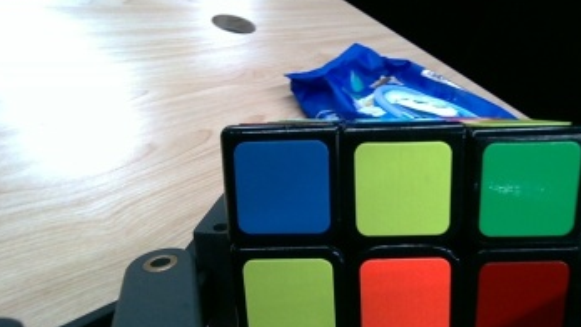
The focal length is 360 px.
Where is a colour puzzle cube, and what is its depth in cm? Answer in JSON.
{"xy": [406, 221], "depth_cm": 6.6}
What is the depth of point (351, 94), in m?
0.350
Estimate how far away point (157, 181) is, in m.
0.226
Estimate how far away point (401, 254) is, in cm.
6.7
